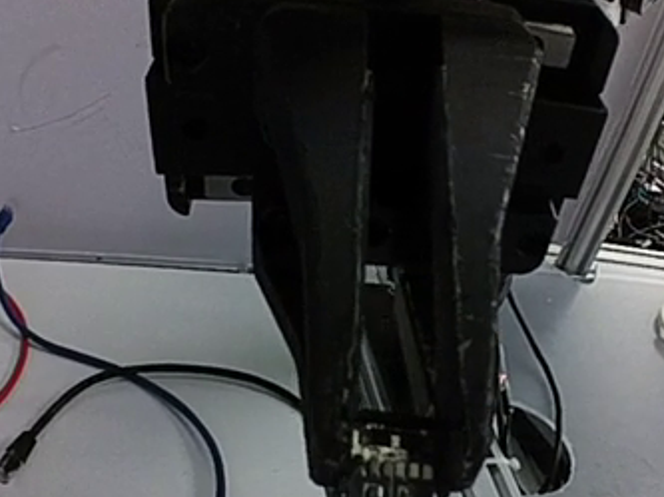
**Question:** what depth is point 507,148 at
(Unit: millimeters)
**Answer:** 111 mm

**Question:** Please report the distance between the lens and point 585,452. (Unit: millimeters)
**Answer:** 516 mm

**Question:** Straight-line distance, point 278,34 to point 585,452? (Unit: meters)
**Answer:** 0.497 m

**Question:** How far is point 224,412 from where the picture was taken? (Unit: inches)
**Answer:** 19.2 in

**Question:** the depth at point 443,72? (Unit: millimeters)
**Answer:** 116 mm

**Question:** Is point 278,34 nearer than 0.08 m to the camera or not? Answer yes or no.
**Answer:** no

